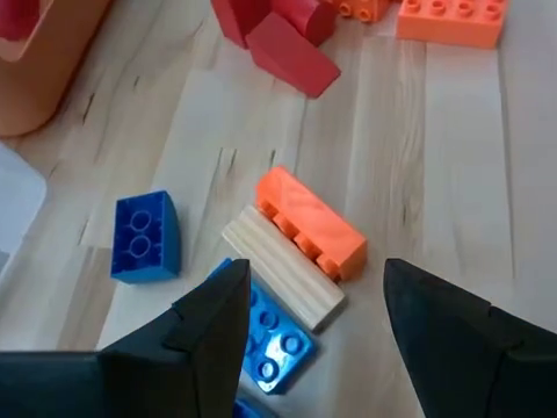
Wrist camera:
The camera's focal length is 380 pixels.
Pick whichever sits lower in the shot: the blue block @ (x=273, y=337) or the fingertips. the blue block @ (x=273, y=337)
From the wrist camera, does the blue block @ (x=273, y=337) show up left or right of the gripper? left
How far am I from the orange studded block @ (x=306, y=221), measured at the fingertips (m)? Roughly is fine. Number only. 0.08
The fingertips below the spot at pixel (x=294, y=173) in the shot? yep
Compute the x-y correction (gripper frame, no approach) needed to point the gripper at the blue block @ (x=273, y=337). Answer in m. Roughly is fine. 0.01 left, 0.06 down
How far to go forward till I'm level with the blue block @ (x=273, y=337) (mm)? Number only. 54
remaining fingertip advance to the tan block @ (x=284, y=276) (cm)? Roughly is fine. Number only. 8
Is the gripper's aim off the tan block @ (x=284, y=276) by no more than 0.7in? nope
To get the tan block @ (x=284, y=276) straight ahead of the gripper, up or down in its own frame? down
